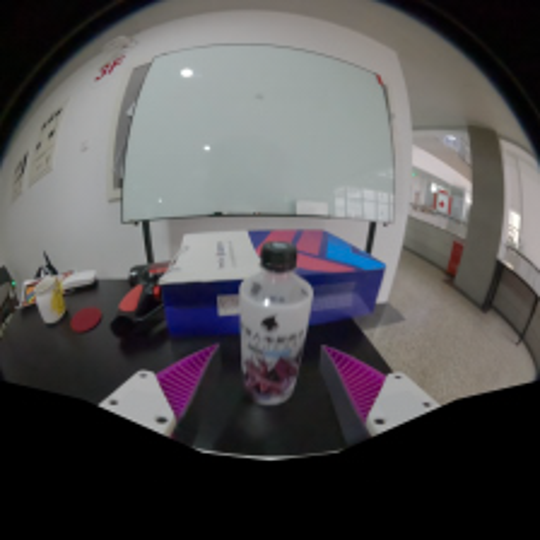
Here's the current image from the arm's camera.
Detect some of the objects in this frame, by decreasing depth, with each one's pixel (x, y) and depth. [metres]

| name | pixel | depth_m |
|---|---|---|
| glass whiteboard | [215, 128] | 0.644 |
| red black power tool | [141, 309] | 0.320 |
| blue cardboard box | [201, 288] | 0.312 |
| clear plastic bottle | [276, 304] | 0.166 |

